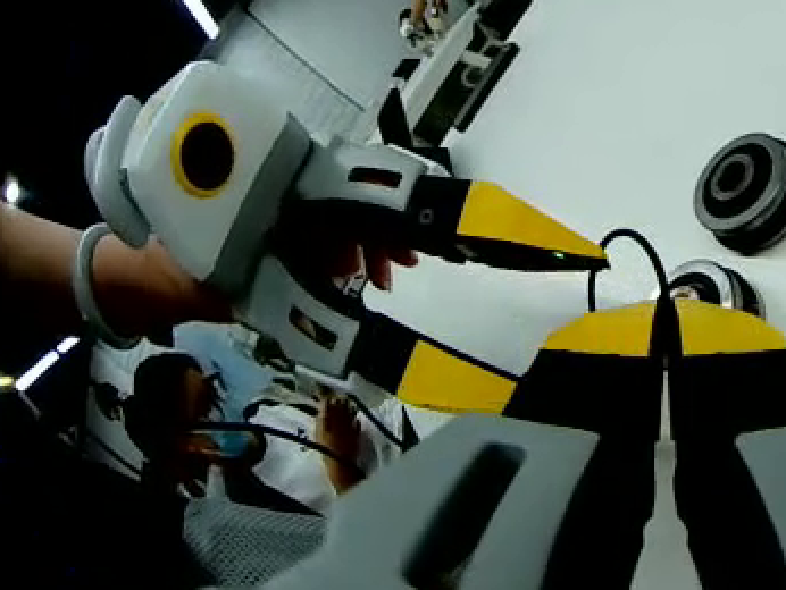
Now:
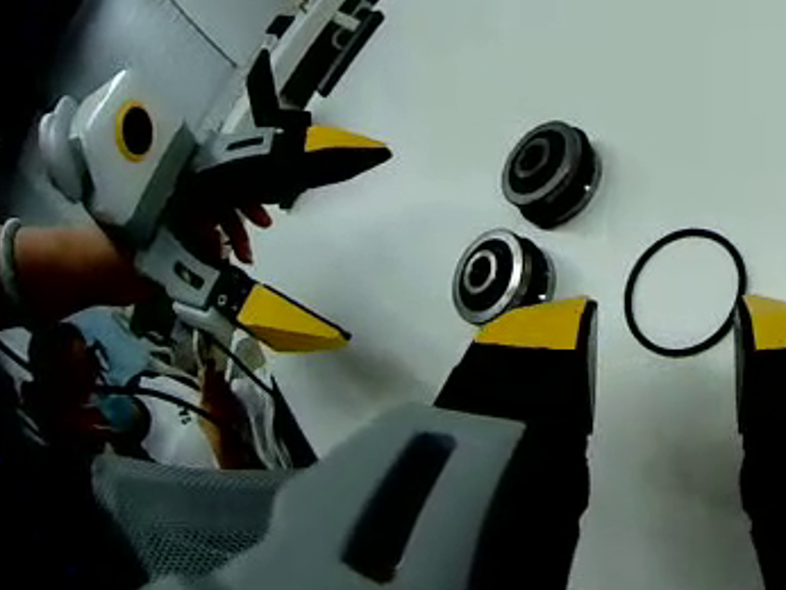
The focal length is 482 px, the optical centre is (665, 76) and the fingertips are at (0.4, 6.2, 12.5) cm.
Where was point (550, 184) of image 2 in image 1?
[759, 206]
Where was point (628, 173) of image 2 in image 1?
out of view
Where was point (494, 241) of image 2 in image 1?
[692, 275]
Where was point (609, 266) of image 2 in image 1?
out of view
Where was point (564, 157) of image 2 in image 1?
[772, 174]
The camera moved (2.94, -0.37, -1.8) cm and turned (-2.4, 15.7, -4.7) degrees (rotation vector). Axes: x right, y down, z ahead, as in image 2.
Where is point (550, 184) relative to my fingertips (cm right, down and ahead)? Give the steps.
Match in image 1: (759, 206)
Lens distortion: too large to triangulate
Estimated depth ≈ 18.2 cm
Right of the camera ≈ -4.5 cm
Down from the camera ≈ 4.3 cm
Offset = (right, down, depth) − fingertips = (-4.5, 4.3, 18.2) − (0.4, 6.2, 12.5) = (-4.9, -1.9, 5.7) cm
Between the fingers? no
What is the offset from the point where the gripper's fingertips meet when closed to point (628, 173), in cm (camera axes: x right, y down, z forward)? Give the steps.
Match in image 1: out of view, so can't triangulate
Estimated depth ≈ 19.2 cm
Right of the camera = (x − centre x) × depth ÷ focal length = (628 − 665) × 19.2 ÷ 482 = -1.5 cm
Down from the camera = (y − centre y) × depth ÷ focal length = (173 − 76) × 19.2 ÷ 482 = 3.9 cm
Offset = (right, down, depth) − fingertips = (-1.5, 3.9, 19.2) − (0.4, 6.2, 12.5) = (-1.9, -2.3, 6.7) cm
Between the fingers? no
